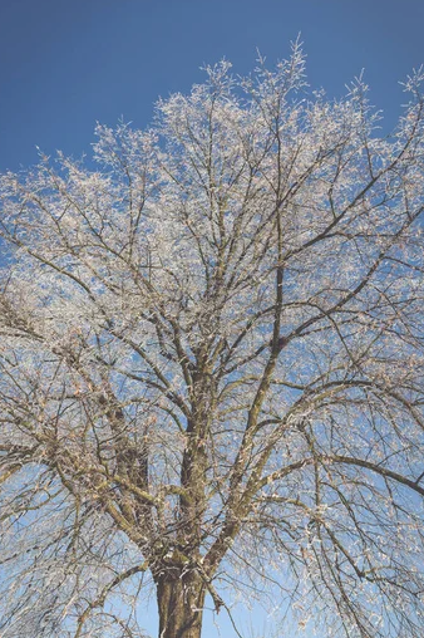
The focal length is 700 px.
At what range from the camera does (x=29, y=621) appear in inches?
278

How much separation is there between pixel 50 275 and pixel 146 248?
1167 mm

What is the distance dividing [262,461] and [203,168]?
3687mm

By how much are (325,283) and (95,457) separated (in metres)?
3.40

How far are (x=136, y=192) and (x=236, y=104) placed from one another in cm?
156

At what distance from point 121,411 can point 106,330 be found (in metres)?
0.88

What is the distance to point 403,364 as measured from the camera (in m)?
7.13

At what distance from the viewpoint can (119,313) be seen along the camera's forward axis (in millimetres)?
7288

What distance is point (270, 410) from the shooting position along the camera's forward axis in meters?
7.98

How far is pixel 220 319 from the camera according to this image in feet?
24.0

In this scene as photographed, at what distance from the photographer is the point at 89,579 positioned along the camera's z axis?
19.0 ft

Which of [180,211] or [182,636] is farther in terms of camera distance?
[180,211]

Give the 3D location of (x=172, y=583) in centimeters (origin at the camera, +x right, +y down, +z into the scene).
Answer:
(-37, 249, 665)

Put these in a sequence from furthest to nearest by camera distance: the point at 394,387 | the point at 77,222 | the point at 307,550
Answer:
the point at 77,222, the point at 394,387, the point at 307,550

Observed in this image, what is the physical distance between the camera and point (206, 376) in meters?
7.67

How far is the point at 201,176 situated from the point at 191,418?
3030 mm

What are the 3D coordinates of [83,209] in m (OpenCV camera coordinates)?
(-1.48, -1.27, 8.13)

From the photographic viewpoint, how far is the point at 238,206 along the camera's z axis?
27.4ft

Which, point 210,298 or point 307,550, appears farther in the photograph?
point 210,298

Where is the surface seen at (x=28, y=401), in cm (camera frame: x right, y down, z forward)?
(-136, 61, 523)

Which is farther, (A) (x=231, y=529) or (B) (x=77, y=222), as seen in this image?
(B) (x=77, y=222)

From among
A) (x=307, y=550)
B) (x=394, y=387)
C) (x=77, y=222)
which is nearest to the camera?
(x=307, y=550)

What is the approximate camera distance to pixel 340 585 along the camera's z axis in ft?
21.9
